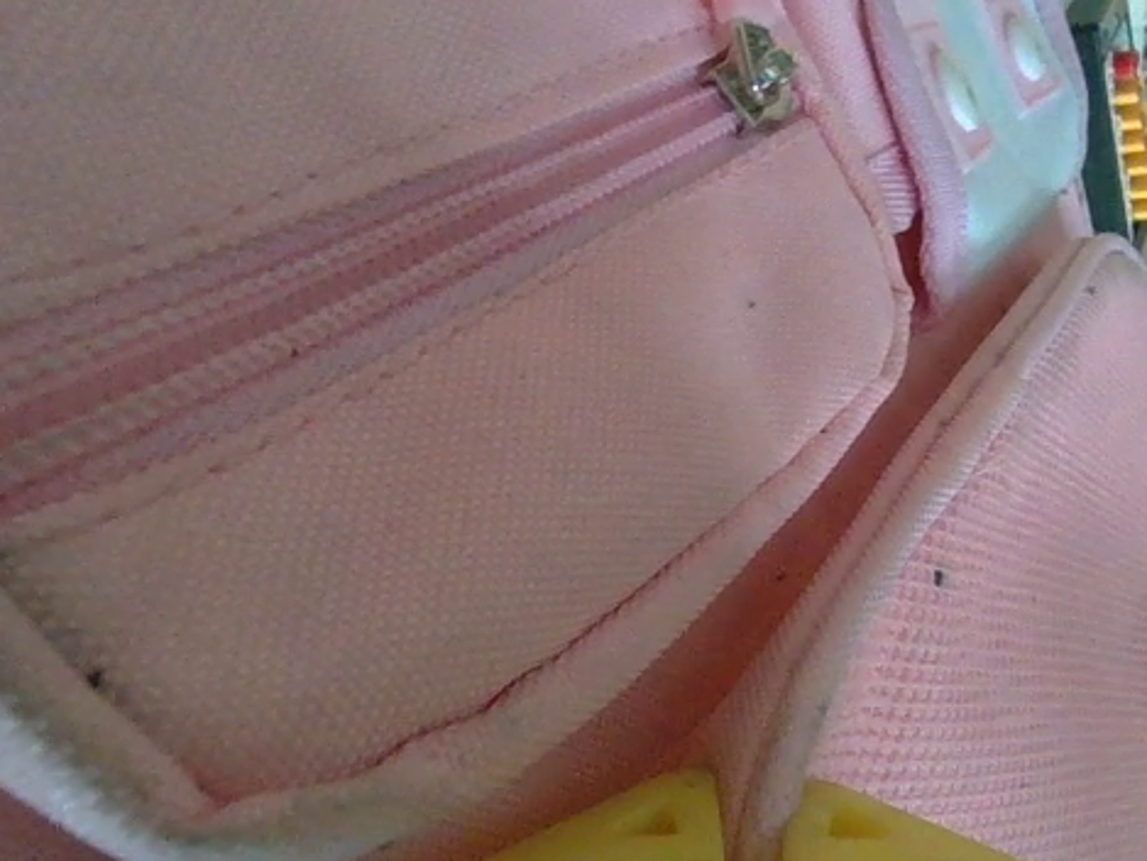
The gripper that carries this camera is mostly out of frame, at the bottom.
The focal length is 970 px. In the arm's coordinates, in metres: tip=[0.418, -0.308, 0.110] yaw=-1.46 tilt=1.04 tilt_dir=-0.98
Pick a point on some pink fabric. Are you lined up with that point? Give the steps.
Pink fabric: pixel (473, 448)
Going straight down, the gripper lands at: (627, 802)
Error right in the picture ~ -0.015 m
Error up in the picture ~ 0.037 m
Picture right, in the arm's axes = (cos(yaw), sin(yaw)) = (cos(-1.46), sin(-1.46)) = (0.111, -0.994)
Picture up, in the arm's axes = (-sin(yaw), cos(yaw)) = (0.994, 0.111)
Move = error right * picture right + error up * picture up = -0.015 * (0.111, -0.994) + 0.037 * (0.994, 0.111) = (0.035, 0.019) m
New position = tip + move = (0.418, -0.308) + (0.035, 0.019) = (0.453, -0.289) m
Distance to move = sqrt(0.035**2 + 0.019**2) = 0.040 m
Lined up (within 0.02 m)? 0.040 >= 0.02, so no
